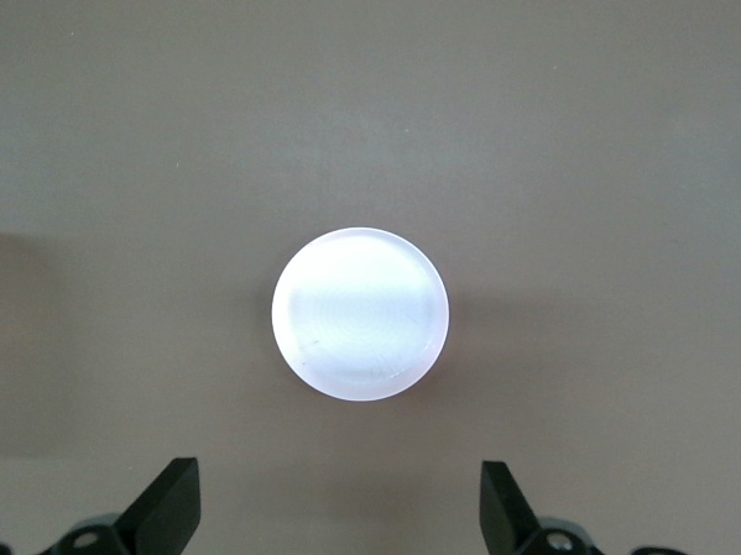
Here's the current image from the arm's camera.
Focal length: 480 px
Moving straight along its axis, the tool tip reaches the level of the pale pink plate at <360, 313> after 35.8 centimeters.
